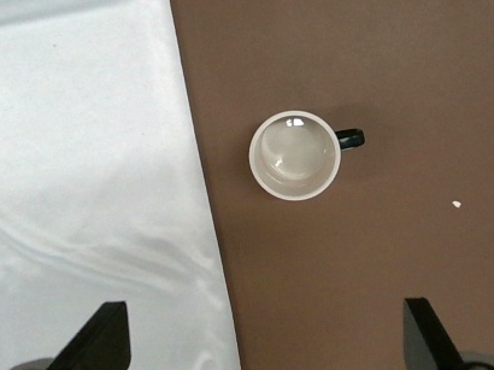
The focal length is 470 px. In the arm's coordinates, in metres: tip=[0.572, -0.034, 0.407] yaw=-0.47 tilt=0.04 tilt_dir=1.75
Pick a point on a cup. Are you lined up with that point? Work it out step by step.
Cup: pixel (297, 150)
Where the gripper would land: (293, 157)
Gap right in the image ≈ 0.004 m
Gap up in the image ≈ 0.009 m
Image right, in the arm's axes = (cos(yaw), sin(yaw)) = (cos(-0.47), sin(-0.47)) = (0.892, -0.453)
Image up, in the arm's axes = (-sin(yaw), cos(yaw)) = (0.453, 0.892)
Move = gap right × image right + gap up × image up = 0.004 × (0.892, -0.453) + 0.009 × (0.453, 0.892) = (0.008, 0.006) m
New position = tip + move = (0.572, -0.034) + (0.008, 0.006) = (0.580, -0.028) m
Length of the move = √(0.008² + 0.006²) = 0.010 m
Lined up (within 0.02 m)? 0.010 < 0.02, so yes
